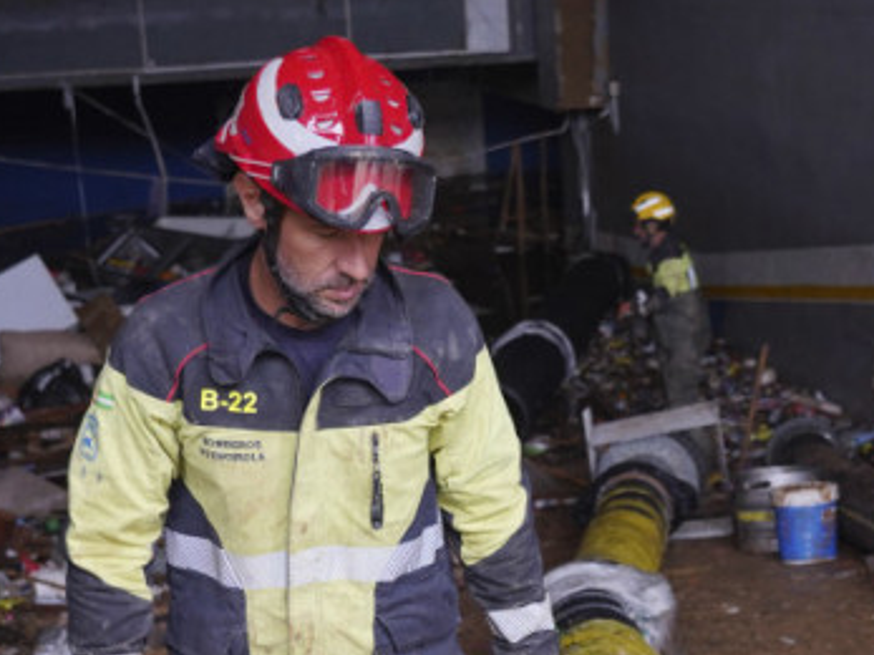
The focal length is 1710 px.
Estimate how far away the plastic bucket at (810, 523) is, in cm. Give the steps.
Endpoints: (807, 482), (807, 565)
Physical size ~ 37.8 cm
Apparent size = 565 - 482 = 83 px
Distance from the camera = focal length * physical size / apparent size = 1710 * 37.8 / 83 = 778.8 cm
